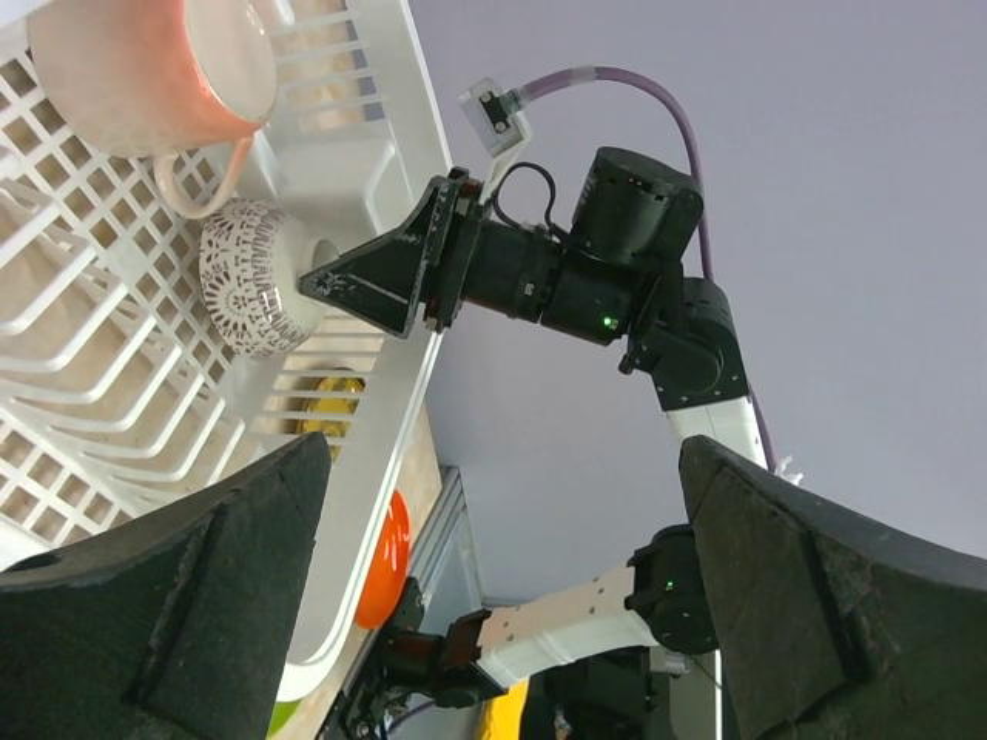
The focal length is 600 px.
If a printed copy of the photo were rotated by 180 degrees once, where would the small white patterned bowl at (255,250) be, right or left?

right

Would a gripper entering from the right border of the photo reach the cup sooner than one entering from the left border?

no

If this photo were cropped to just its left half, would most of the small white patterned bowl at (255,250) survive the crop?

yes

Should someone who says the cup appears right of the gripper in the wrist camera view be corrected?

yes

